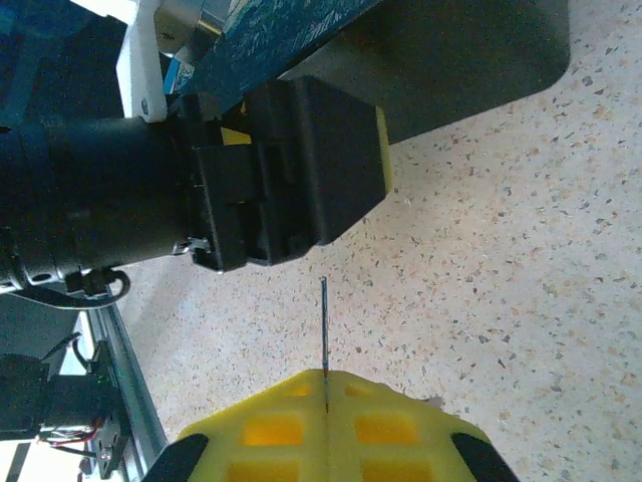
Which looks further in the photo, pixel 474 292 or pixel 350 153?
pixel 474 292

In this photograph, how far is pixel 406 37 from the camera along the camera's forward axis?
0.140m

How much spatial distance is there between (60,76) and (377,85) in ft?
2.201

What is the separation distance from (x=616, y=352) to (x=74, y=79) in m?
0.780

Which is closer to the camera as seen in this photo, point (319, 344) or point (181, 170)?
point (181, 170)

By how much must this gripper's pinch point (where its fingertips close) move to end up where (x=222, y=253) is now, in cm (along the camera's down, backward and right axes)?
(-3.2, -3.6, -3.4)

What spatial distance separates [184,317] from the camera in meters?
0.393

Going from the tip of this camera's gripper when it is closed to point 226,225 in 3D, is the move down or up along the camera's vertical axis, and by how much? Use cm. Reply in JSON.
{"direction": "up", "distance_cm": 4.1}

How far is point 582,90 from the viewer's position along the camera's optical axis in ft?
0.519

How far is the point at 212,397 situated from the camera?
318 millimetres

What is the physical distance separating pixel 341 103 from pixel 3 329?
0.819m

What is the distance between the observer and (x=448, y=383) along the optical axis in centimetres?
17.2

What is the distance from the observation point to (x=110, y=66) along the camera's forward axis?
2.169ft

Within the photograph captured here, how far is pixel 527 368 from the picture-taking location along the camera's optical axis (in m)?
0.150

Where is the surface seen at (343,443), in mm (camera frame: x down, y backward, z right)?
(31, -61, 3)

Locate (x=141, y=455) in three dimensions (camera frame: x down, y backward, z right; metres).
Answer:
(0.212, -0.393, -0.182)

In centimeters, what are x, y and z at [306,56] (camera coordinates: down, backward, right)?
(-7.2, -14.9, -0.6)

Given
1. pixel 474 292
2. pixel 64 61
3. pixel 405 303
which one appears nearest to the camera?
pixel 474 292

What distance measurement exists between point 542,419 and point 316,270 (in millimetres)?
150

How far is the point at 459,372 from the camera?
0.557 ft

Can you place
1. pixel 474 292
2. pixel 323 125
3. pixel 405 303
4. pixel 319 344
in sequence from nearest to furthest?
1. pixel 323 125
2. pixel 474 292
3. pixel 405 303
4. pixel 319 344

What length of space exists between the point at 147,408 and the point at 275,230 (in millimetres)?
366

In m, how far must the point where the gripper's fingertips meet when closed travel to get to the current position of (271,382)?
0.186

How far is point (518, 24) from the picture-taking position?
136mm

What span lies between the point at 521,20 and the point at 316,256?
169 mm

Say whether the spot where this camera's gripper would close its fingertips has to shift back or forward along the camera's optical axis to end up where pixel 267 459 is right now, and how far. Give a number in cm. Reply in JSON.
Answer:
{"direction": "back", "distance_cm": 3.4}

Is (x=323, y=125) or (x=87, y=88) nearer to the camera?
(x=323, y=125)
